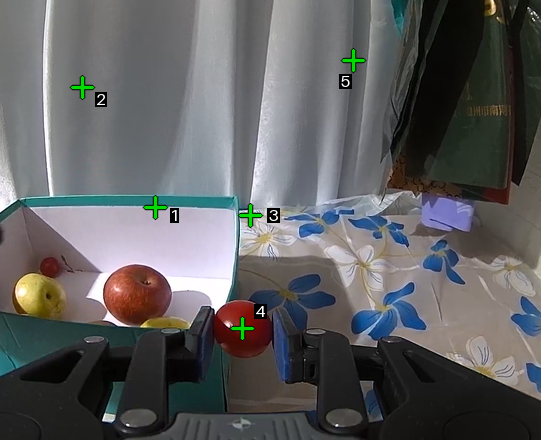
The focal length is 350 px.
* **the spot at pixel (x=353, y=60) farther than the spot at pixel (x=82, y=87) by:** 7.7 cm
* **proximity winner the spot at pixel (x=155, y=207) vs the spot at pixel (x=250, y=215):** the spot at pixel (x=155, y=207)
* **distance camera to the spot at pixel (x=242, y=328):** 11.8 cm
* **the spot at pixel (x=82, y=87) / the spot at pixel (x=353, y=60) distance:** 42.0 cm
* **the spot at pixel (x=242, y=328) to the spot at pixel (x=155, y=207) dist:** 29.1 cm
